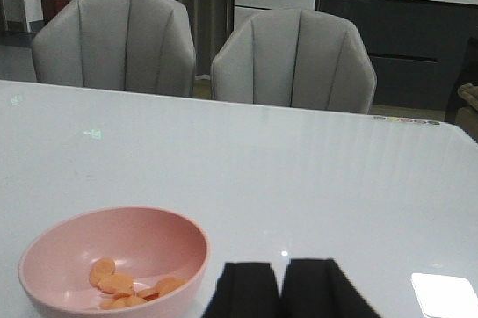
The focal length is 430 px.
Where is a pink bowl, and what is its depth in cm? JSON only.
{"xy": [154, 244], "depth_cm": 39.2}
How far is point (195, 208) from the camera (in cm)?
51.3
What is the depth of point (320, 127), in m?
0.82
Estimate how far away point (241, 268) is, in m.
0.11
